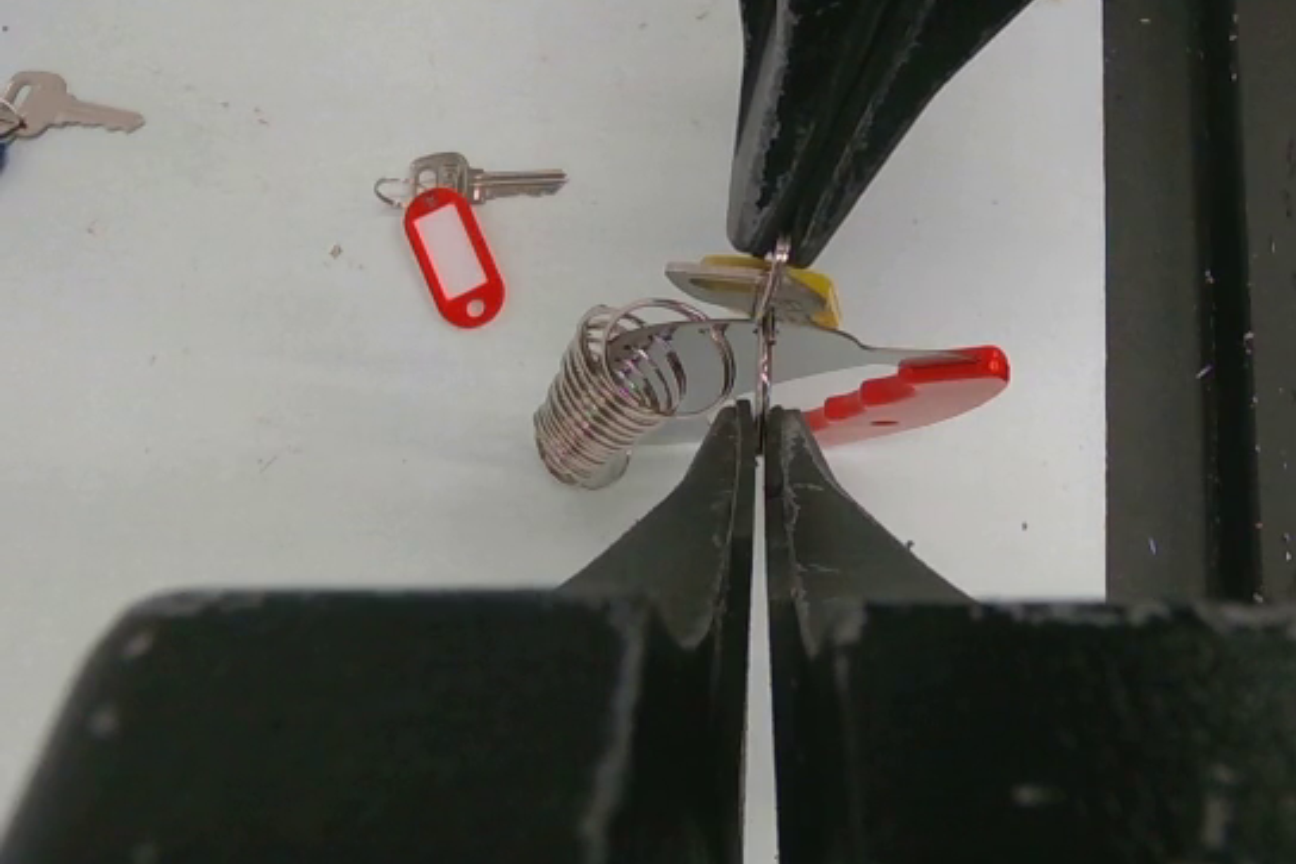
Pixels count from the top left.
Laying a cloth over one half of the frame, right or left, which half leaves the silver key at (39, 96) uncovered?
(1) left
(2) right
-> 2
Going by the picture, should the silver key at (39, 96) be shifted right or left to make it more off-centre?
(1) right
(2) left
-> 2
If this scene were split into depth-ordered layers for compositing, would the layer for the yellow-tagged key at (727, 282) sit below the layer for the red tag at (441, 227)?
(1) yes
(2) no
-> 2
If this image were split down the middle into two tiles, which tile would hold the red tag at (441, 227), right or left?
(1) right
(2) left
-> 2
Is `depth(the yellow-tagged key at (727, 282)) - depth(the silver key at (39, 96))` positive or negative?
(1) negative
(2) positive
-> 1
